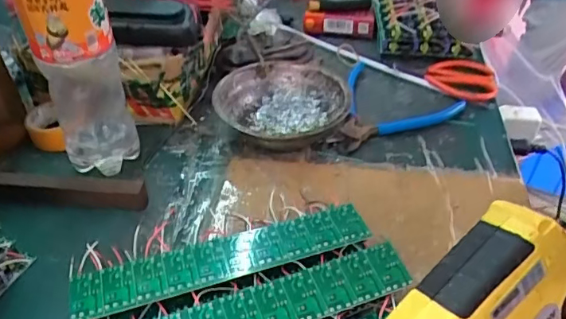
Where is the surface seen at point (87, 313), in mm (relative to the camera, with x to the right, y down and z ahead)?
(-122, 96, 315)

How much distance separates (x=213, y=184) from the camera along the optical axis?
454mm

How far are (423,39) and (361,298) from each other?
379mm

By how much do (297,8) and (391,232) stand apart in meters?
0.397

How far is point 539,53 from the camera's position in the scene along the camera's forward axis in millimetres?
1139

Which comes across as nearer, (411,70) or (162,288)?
(162,288)

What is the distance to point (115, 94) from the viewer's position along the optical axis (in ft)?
1.465

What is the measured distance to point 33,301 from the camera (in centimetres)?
36.5

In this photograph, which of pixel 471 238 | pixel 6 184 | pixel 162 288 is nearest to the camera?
pixel 471 238

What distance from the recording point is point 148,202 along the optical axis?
1.421ft

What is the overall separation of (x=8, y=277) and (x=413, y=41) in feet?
1.586

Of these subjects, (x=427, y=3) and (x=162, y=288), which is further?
(x=427, y=3)

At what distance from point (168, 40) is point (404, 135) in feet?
0.835

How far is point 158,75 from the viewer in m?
0.481

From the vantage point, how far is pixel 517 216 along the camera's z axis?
0.698 ft

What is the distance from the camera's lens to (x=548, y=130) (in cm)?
63.0

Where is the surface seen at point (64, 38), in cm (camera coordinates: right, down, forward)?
(-15.5, -8.6, 36.4)

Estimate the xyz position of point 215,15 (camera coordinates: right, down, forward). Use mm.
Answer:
(-75, -160, 573)

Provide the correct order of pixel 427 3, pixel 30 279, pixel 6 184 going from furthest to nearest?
pixel 427 3 → pixel 6 184 → pixel 30 279

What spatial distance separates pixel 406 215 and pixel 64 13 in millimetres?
297

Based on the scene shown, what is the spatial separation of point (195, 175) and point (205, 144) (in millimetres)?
42

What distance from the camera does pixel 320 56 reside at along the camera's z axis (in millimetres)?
626

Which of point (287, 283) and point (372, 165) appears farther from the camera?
point (372, 165)
